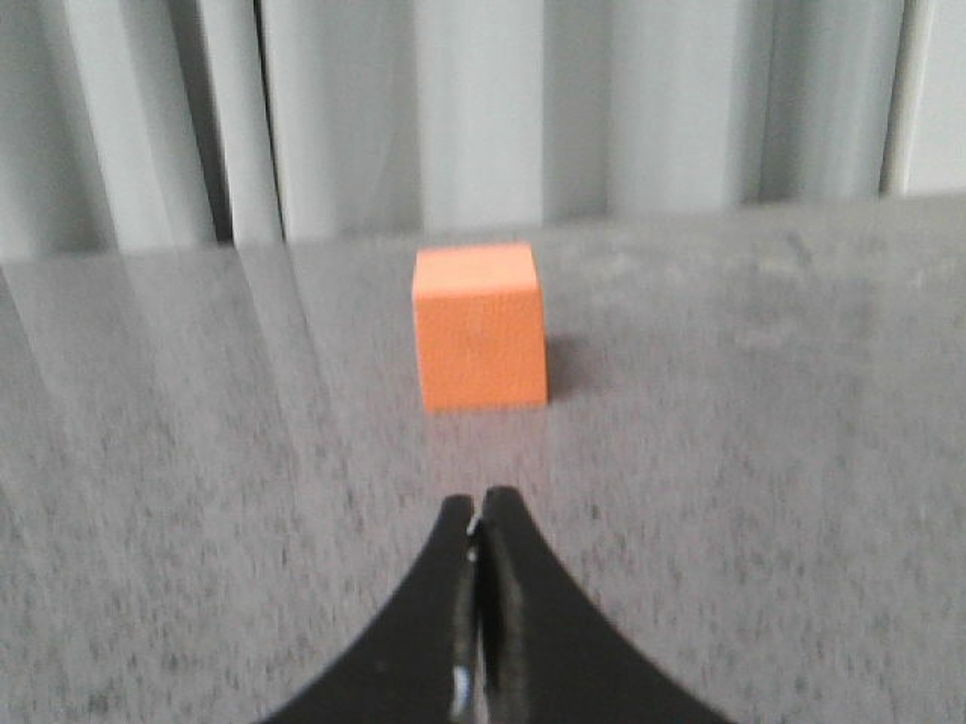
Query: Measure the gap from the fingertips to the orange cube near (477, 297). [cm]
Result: 22.4 cm, roughly.
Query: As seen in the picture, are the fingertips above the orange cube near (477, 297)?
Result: No.
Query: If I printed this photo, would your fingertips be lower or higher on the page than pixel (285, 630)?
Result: The fingertips are higher in the photo.
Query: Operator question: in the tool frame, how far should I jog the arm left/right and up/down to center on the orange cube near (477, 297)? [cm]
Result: It's 0.5 cm left and 2.7 cm down in the gripper's frame.
